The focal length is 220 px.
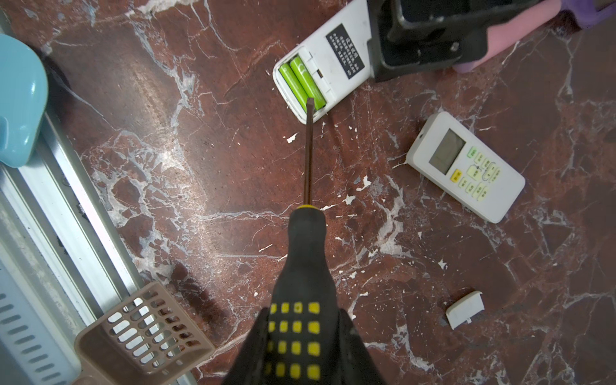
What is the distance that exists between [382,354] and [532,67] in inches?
13.55

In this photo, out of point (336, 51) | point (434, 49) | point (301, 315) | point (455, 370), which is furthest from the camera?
point (455, 370)

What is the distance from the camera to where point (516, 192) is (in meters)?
0.232

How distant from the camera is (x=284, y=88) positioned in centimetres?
18.0

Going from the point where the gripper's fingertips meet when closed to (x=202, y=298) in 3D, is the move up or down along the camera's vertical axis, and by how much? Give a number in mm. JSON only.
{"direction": "down", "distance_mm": 50}

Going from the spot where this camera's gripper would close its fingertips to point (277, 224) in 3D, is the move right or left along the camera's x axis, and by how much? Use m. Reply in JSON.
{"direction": "left", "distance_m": 0.022}

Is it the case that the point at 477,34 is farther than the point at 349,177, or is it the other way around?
the point at 349,177

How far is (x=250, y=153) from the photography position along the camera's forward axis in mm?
204

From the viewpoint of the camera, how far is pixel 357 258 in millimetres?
241

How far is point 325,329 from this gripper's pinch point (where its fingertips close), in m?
0.032

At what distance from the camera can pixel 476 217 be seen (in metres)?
0.252

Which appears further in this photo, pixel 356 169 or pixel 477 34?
pixel 356 169

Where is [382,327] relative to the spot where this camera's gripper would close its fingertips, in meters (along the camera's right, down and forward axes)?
(0.101, 0.102, 0.170)

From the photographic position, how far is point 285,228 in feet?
0.731

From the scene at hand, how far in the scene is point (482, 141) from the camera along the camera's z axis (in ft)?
0.771

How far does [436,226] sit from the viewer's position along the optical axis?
0.812 feet

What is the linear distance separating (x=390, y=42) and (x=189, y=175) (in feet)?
0.598

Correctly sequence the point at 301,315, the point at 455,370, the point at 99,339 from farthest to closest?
the point at 455,370, the point at 99,339, the point at 301,315

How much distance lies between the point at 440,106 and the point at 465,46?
0.341 feet

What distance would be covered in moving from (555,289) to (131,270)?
51.6 cm

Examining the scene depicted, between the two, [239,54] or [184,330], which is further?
[184,330]

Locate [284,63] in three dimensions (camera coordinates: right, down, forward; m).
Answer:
(-0.012, -0.098, 0.173)

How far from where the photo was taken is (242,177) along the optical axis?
0.680 feet

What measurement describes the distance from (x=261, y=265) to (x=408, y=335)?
207 millimetres

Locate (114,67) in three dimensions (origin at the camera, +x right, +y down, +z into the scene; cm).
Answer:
(-15.1, -9.7, 17.7)

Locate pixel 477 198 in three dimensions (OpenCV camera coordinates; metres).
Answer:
(0.186, 0.004, 0.227)

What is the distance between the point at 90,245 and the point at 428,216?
0.340m
